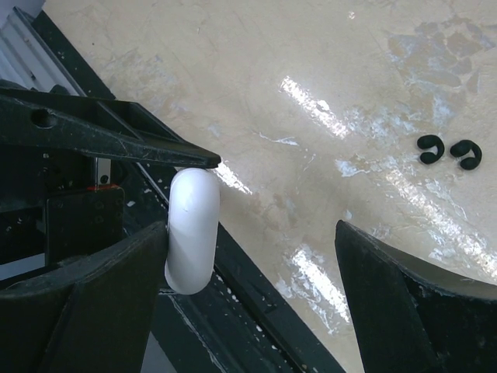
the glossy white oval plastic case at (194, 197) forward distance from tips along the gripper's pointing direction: 0.007 m.
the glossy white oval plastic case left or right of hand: Left.
